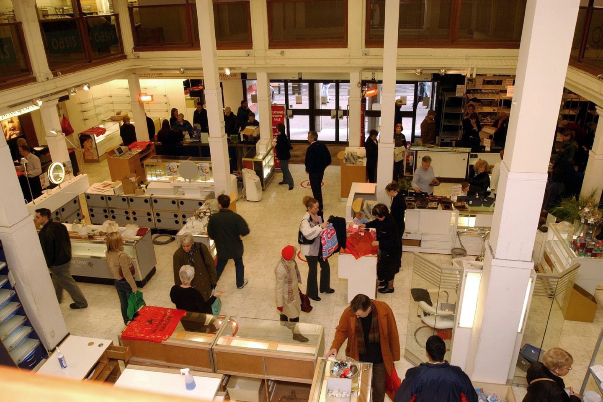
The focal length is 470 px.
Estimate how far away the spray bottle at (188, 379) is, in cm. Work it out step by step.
Edges: (184, 368), (192, 390)
Actual size ≈ 22.4 cm
Size in pixels = √((192 − 184)² + (390 − 368)²) = 23 px
Depth = focal length × actual size ÷ size in pixels = 470 × 22.4 ÷ 23 = 457.7 cm
